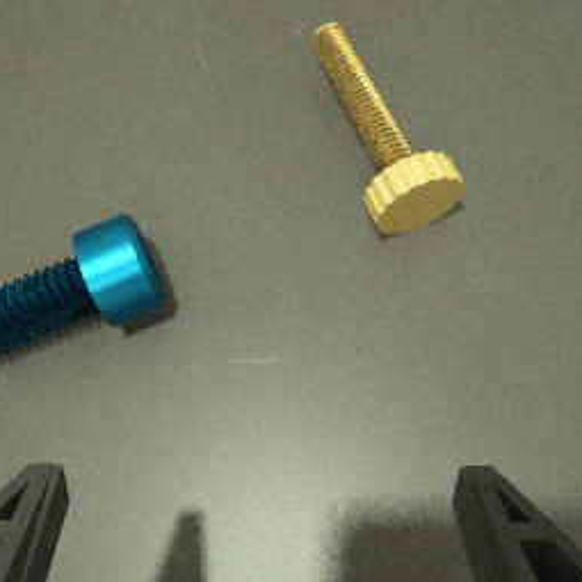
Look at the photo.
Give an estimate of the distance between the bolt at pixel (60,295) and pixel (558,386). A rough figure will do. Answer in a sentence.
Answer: I'd say 14 cm.
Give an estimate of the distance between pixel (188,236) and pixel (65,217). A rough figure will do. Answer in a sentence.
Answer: I'd say 4 cm.
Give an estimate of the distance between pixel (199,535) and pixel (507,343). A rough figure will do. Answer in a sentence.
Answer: I'd say 10 cm.
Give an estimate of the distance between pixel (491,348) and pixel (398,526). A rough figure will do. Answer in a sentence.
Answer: I'd say 6 cm.
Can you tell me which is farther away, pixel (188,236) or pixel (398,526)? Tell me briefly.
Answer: Pixel (188,236), by depth.
